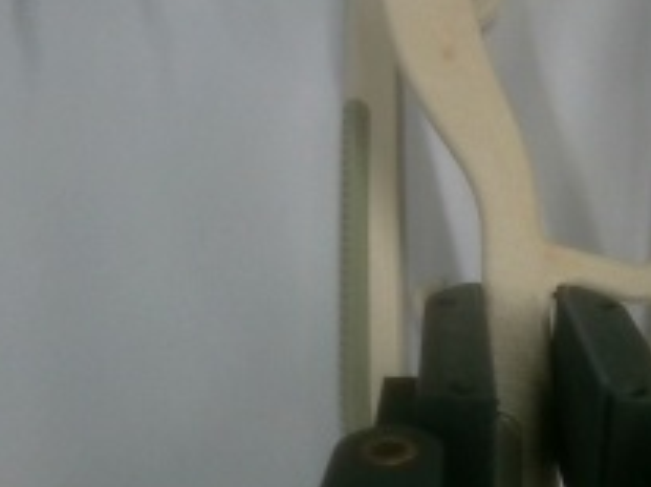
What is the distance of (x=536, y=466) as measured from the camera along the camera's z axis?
87mm

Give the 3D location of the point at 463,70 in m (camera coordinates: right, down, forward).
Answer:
(0.023, -0.028, 0.113)

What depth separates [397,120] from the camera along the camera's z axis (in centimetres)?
14.4

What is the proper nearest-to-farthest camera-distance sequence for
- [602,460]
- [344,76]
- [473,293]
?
[602,460]
[473,293]
[344,76]

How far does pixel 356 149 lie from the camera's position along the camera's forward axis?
0.134 meters

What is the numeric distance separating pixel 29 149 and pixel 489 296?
0.385ft

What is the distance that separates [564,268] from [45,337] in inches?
4.31

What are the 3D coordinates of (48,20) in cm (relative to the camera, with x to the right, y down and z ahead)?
(-6.3, -5.2, 18.0)

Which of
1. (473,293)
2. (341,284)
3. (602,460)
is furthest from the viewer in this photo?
(341,284)

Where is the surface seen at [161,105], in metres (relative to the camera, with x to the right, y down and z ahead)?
(-0.036, -0.031, 0.168)

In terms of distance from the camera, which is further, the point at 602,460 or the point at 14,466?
the point at 14,466

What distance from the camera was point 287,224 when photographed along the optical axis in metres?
0.154

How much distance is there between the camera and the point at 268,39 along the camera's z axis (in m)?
0.170

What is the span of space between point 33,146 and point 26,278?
0.031m

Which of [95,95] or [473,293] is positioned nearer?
[473,293]

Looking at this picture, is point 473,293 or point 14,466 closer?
point 473,293

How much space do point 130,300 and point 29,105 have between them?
5.4 cm

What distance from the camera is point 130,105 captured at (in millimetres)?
169

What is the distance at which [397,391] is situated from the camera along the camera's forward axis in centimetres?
8.4

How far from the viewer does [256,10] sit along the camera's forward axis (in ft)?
0.566

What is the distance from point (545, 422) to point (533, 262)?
0.024m

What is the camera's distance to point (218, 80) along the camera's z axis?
0.168 meters

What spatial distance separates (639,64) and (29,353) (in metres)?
0.149
